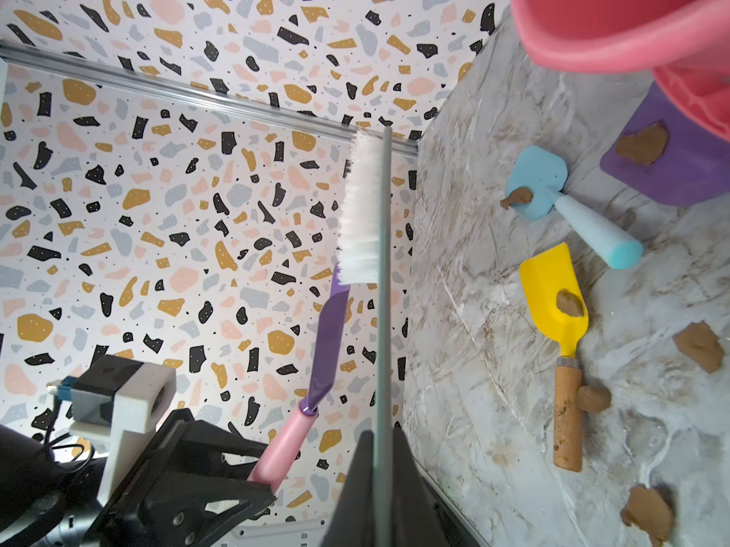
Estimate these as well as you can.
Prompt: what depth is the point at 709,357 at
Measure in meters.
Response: 0.186 m.

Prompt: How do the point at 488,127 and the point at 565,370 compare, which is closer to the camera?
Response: The point at 565,370.

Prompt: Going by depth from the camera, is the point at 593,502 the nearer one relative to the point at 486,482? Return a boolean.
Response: True

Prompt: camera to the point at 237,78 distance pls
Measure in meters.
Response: 0.719 m.

